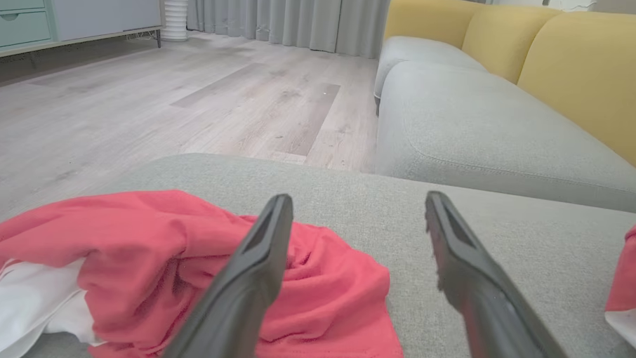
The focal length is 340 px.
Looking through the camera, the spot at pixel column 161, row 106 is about 1.668 metres away.
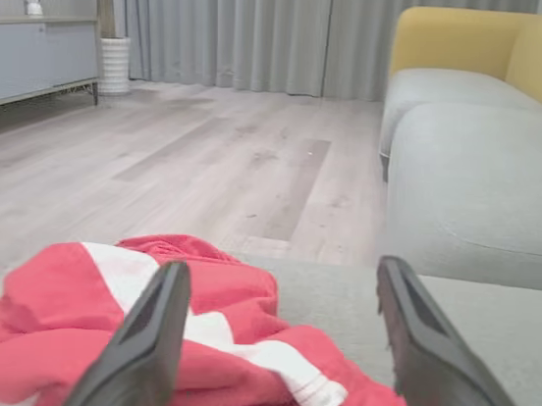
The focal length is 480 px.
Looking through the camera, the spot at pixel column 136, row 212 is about 1.513 metres away.
